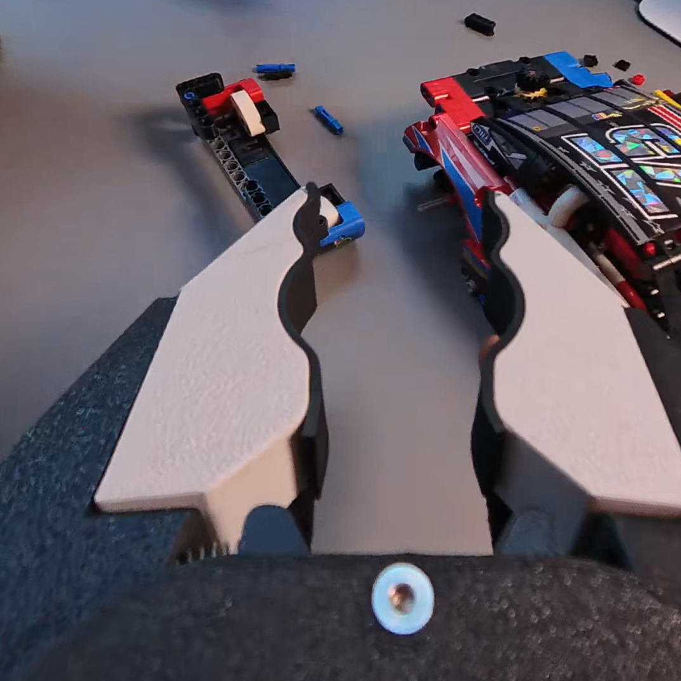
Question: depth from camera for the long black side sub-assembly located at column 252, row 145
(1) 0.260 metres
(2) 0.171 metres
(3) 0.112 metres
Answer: 1

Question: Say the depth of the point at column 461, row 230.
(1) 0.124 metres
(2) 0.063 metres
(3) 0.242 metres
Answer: 3

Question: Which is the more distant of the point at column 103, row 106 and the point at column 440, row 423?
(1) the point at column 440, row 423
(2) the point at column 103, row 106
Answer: 2

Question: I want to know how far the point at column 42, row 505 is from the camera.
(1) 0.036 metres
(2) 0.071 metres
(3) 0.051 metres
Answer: 2

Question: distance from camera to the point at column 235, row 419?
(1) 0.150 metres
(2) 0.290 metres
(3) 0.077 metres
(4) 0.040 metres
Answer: 3

